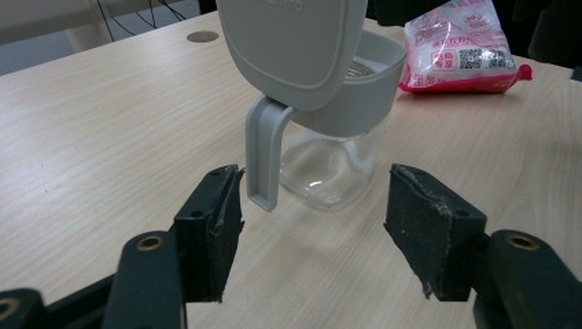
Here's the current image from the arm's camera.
<question>Camera-to-pixel [456, 303] range in inches?</question>
<answer>6.8 inches</answer>
<question>From the camera, how far is pixel [283, 181] in inches?</question>
<answer>9.3 inches</answer>
<question>How far is pixel [456, 303] from pixel [92, 185] in inches?</question>
<answer>10.5 inches</answer>
<question>i need the depth for pixel [67, 209]
(Unit: inches)</question>
<answer>8.5 inches</answer>
<question>Distance, pixel [283, 181] to pixel [22, 220] in inches?</question>
<answer>7.3 inches</answer>
